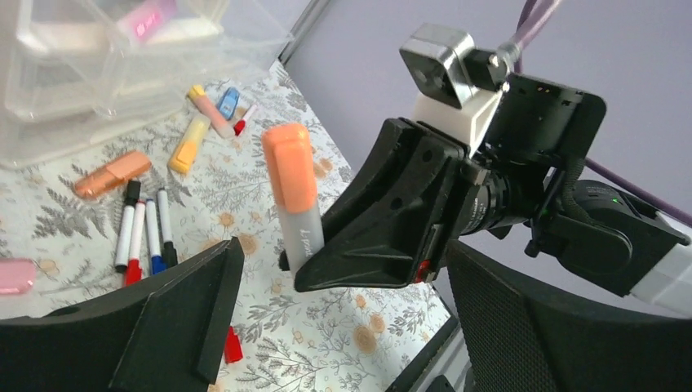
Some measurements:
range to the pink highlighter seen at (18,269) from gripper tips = 276 mm.
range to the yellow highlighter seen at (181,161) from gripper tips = 349 mm.
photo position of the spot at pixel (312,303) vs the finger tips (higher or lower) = Lower.
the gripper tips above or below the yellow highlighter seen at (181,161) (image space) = Below.
